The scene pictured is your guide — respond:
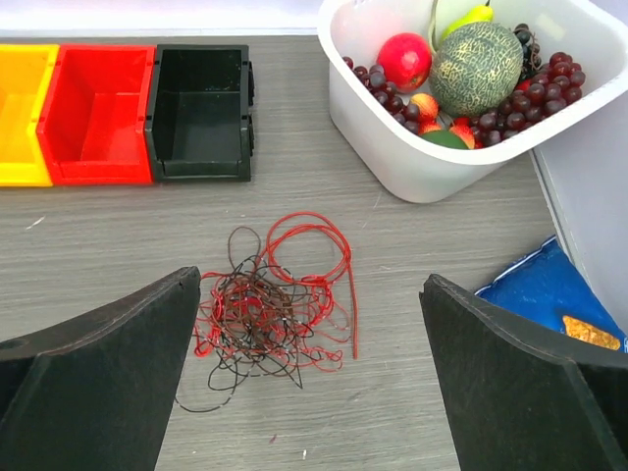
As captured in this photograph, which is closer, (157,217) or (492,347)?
(492,347)

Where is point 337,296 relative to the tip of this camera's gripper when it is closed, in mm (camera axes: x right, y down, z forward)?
(28, 55, 306)

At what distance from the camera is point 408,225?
1.640 ft

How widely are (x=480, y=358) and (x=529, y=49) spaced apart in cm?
58.7

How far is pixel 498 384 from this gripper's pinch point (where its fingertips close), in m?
0.078

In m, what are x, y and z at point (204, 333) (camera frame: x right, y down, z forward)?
(-0.124, 0.109, 0.428)

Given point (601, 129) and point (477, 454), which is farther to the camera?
point (601, 129)

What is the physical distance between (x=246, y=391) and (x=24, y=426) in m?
0.371

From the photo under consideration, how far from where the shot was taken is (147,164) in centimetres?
45.8

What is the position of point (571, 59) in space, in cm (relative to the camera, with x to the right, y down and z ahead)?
(33.9, -23.3, 50.3)

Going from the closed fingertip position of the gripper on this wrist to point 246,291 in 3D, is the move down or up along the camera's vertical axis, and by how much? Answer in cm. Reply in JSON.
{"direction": "down", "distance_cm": 4.3}

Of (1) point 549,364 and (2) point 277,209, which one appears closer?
(1) point 549,364

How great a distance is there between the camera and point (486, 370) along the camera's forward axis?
9.4 cm

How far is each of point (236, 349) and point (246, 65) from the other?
350 mm

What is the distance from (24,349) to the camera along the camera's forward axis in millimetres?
72

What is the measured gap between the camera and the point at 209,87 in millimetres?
558

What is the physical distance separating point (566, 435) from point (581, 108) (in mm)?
448

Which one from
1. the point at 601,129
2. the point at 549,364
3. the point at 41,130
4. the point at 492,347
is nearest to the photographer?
the point at 549,364

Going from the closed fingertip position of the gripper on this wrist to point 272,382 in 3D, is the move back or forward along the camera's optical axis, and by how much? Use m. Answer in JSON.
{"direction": "forward", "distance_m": 0.263}

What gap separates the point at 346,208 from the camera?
0.504 meters

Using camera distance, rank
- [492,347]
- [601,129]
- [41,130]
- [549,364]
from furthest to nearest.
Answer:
[601,129] → [41,130] → [492,347] → [549,364]

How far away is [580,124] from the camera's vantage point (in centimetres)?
51.8

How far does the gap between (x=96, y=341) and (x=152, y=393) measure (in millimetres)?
36

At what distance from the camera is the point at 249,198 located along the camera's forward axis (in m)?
0.500

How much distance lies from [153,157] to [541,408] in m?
0.466

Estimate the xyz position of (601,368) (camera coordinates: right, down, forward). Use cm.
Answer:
(4.4, 2.1, 5.9)

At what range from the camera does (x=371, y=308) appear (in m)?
0.453
